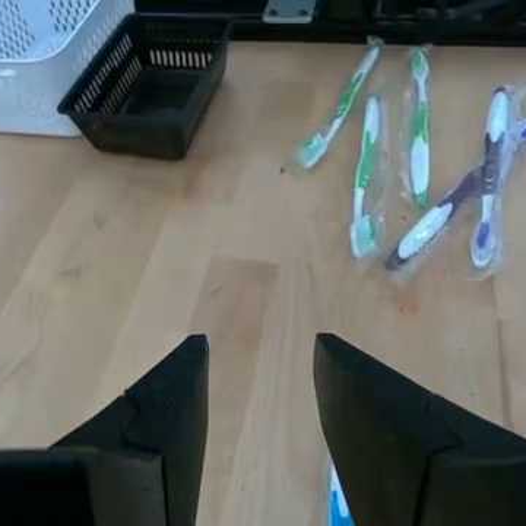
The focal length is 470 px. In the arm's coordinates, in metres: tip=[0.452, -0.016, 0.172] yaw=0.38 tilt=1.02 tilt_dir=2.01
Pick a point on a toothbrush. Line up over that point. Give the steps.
Toothbrush: at (364, 228)
Spot straight below the gripper: (266, 510)
Offset right in the picture: about 0.081 m
Offset up in the picture: about 0.178 m
Picture right, in the arm's axes = (cos(yaw), sin(yaw)) = (cos(0.38), sin(0.38)) = (0.929, 0.371)
Picture up, in the arm's axes = (-sin(yaw), cos(yaw)) = (-0.371, 0.929)
Move = offset right * picture right + offset up * picture up = 0.081 * (0.929, 0.371) + 0.178 * (-0.371, 0.929) = (0.009, 0.195) m
Target = tip + move = (0.452, -0.016) + (0.009, 0.195) = (0.461, 0.179) m
Distance to move = sqrt(0.009^2 + 0.195^2) = 0.195 m
Lined up before the move (within 0.02 m)? 0.195 >= 0.02, so no
